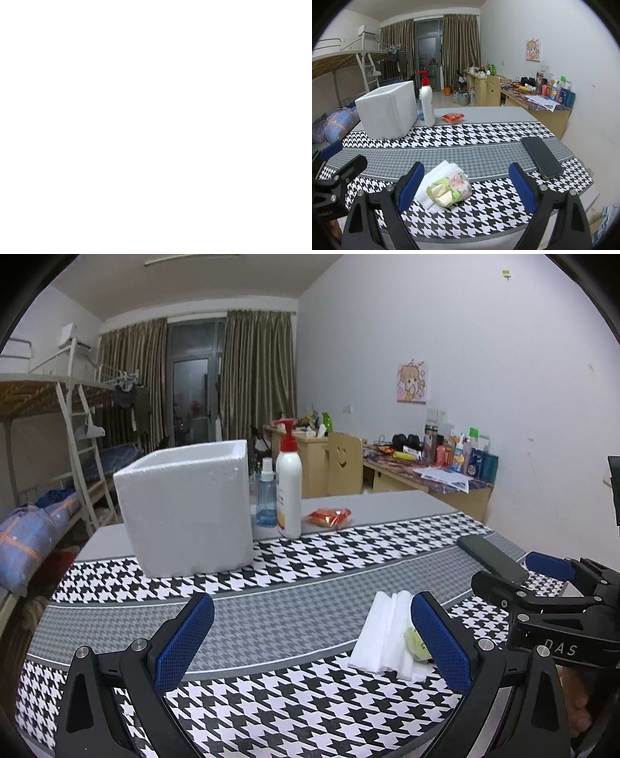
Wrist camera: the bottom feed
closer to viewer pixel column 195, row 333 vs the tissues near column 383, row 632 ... The tissues near column 383, row 632
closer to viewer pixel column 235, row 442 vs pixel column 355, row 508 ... Pixel column 235, row 442
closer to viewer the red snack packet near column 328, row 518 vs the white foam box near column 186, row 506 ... The white foam box
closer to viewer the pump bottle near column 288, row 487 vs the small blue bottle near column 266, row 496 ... The pump bottle
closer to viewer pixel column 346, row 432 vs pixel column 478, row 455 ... Pixel column 478, row 455
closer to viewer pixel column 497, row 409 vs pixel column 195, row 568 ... Pixel column 195, row 568
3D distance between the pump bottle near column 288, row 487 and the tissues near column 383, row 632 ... 25.2 centimeters
